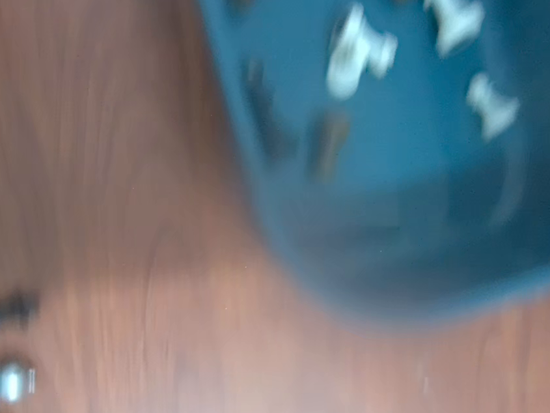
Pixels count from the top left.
point (x=235, y=318) distance from lens:
0.208 metres
point (x=19, y=398) z-depth:
0.177 metres
depth at point (x=459, y=10):
0.240 metres
point (x=507, y=398) depth from viewpoint:
0.238 metres
range to point (x=164, y=193):
0.206 metres
depth at point (x=250, y=69):
0.215 metres
